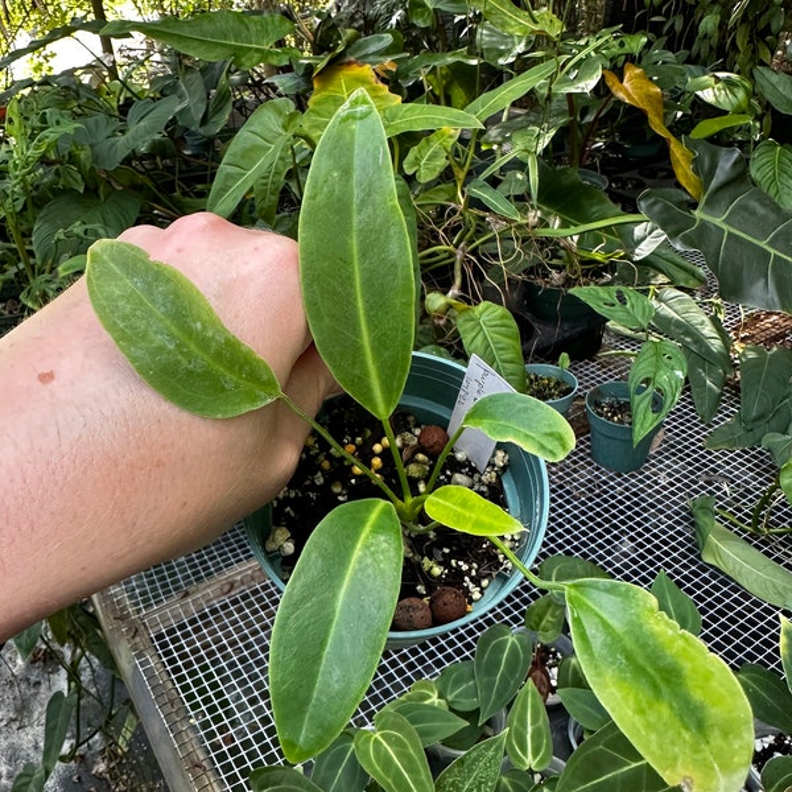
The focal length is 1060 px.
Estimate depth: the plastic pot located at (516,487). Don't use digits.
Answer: Fifty-nine centimetres
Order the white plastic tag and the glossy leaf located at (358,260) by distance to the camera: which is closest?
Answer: The glossy leaf
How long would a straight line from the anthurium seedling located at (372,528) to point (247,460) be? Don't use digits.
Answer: Seven centimetres
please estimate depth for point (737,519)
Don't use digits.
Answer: Sixty-five centimetres
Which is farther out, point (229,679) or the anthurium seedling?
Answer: Point (229,679)
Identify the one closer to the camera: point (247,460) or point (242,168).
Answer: Point (247,460)
